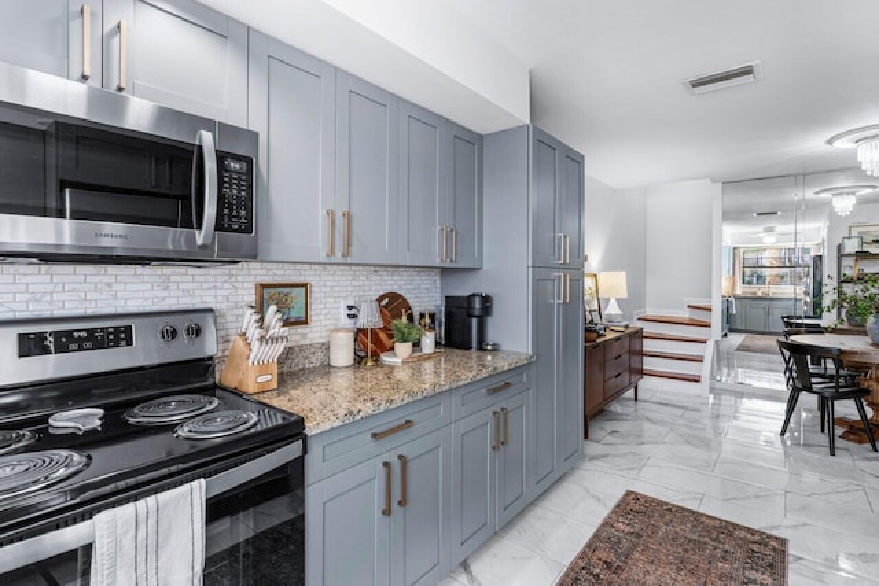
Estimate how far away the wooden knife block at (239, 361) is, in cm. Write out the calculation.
Edges: (223, 362), (278, 383)
Real size ≈ 21.5 cm
Apparent size = √((278 − 223)² + (383 − 362)²) = 59 px
Focal length ≈ 440 px
Distance = focal length × real size ÷ apparent size = 440 × 21.5 ÷ 59 = 160.3 cm
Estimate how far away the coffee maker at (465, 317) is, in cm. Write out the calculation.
Edges: (468, 294), (468, 349)
Real size ≈ 33.5 cm
Apparent size = 349 − 294 = 55 px
Distance = focal length × real size ÷ apparent size = 440 × 33.5 ÷ 55 = 268.0 cm
